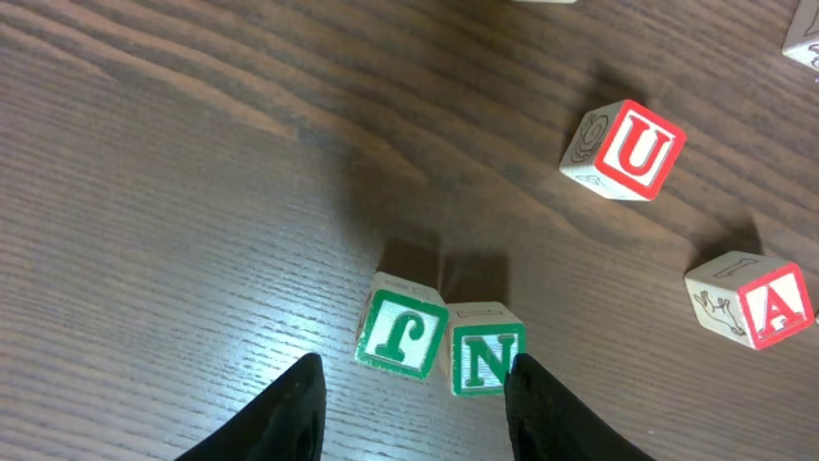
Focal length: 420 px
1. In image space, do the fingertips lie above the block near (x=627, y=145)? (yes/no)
no
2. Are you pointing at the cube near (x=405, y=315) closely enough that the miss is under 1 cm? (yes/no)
no
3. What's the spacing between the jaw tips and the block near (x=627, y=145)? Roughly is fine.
13 cm
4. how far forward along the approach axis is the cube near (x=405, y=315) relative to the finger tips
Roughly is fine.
6 cm
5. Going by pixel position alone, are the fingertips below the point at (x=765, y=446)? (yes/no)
no
